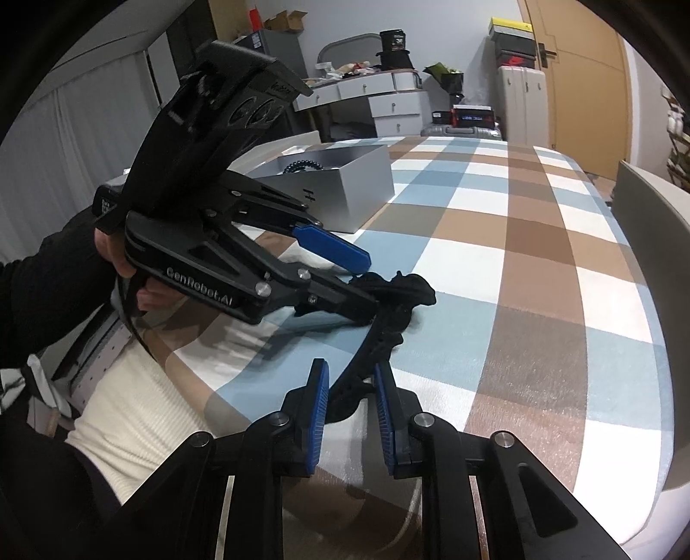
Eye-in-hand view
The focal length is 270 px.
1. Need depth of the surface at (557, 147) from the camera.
53.4 in
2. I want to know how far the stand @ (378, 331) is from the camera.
5.5 in
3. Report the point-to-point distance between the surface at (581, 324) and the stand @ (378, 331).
5.1 in
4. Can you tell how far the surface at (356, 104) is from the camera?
71.1 in
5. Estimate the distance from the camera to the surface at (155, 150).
2.9 in
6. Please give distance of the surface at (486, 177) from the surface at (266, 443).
14.7 in
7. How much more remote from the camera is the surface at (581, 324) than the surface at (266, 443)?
2.1 in
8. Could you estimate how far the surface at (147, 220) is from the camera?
3.5 in
